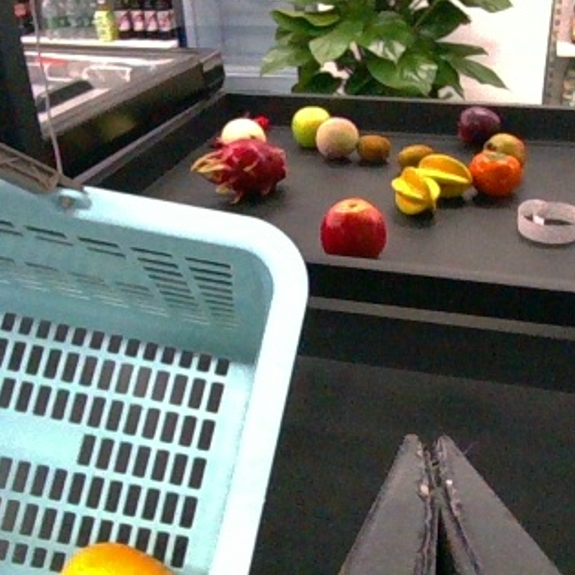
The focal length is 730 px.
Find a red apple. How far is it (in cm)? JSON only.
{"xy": [354, 227], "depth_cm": 106.3}
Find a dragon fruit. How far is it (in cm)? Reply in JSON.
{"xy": [242, 171], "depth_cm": 125.0}
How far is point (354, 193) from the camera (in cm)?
129.3
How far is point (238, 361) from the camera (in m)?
0.551
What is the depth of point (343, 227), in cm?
106.6
